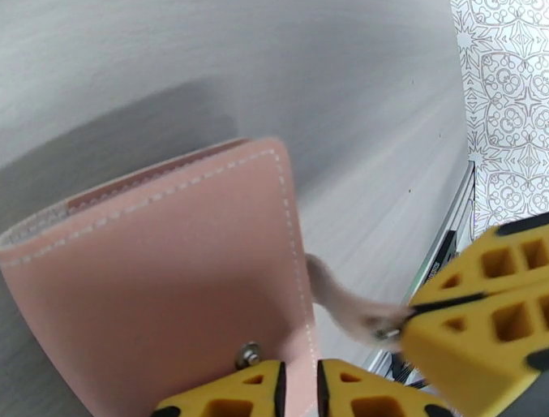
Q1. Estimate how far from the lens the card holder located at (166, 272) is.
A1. 6.2cm.

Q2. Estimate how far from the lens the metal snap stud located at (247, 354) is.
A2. 7.9cm.

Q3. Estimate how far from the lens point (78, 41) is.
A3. 6.6cm.

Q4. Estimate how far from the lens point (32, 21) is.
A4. 5.4cm.

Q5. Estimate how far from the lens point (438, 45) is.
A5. 32.5cm.

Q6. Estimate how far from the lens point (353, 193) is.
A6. 17.9cm.

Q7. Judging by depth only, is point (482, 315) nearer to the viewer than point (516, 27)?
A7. Yep.

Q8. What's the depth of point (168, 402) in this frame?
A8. 6.2cm.

